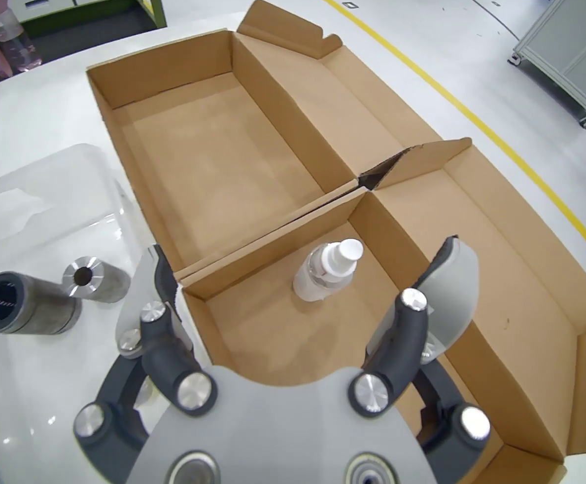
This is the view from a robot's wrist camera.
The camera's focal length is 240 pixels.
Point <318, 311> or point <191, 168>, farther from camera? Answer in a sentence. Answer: Between point <318, 311> and point <191, 168>, the greater distance from the camera belongs to point <191, 168>.
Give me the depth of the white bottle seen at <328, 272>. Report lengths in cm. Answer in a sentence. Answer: The camera is separated from the white bottle seen at <328, 272> by 17.1 cm.
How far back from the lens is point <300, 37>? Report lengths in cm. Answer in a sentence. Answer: Relative to the camera, point <300, 37> sits at a depth of 39.8 cm.
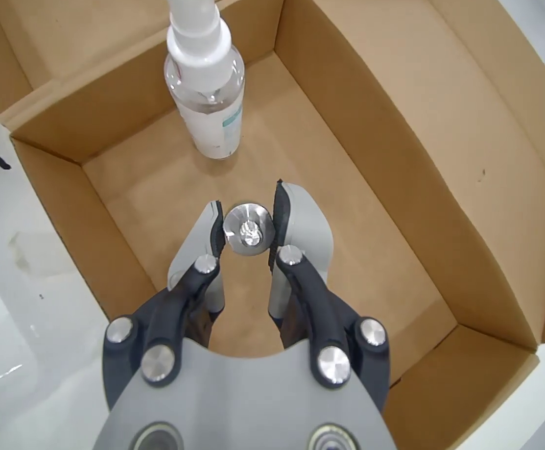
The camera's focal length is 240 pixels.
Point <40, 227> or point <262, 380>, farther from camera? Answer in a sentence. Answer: Between point <40, 227> and point <262, 380>, the greater distance from the camera belongs to point <40, 227>.
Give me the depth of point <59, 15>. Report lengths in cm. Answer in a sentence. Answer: The camera is separated from point <59, 15> by 17.4 cm.
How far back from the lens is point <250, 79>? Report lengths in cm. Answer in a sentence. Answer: Relative to the camera, point <250, 79> sits at a depth of 20.1 cm.
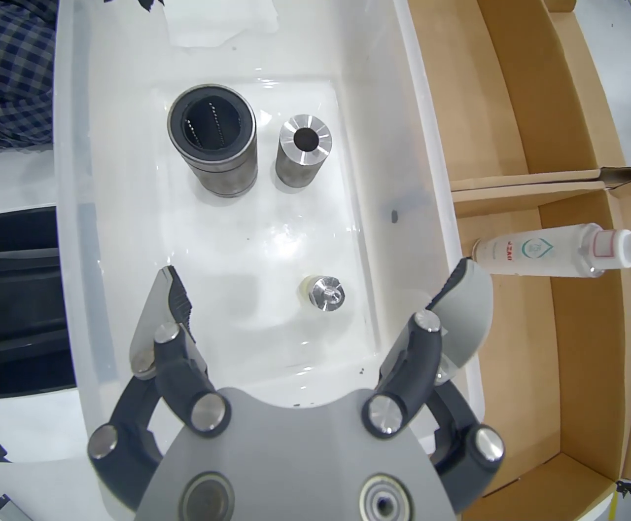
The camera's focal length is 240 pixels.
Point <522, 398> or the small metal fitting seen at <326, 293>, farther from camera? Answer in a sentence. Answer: Between point <522, 398> and the small metal fitting seen at <326, 293>, the greater distance from the camera belongs to point <522, 398>.
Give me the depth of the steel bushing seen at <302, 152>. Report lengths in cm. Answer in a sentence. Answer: The camera is separated from the steel bushing seen at <302, 152> by 16.6 cm.
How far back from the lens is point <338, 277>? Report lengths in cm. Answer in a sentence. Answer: Relative to the camera, point <338, 277> sits at a depth of 21.9 cm.
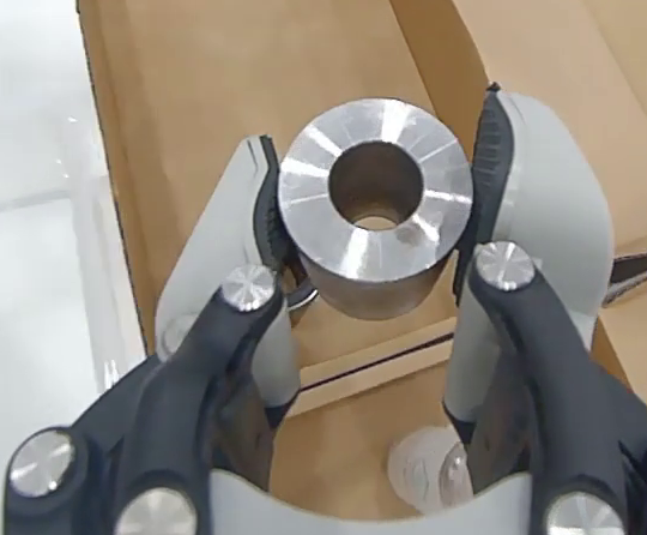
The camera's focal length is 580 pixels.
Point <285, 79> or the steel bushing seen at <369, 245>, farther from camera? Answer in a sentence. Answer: Between point <285, 79> and the steel bushing seen at <369, 245>, the greater distance from the camera belongs to point <285, 79>.
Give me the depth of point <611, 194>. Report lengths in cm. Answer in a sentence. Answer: The camera is separated from point <611, 194> by 34.1 cm.
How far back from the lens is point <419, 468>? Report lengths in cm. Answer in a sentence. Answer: Relative to the camera, point <419, 468> sits at a depth of 27.8 cm.
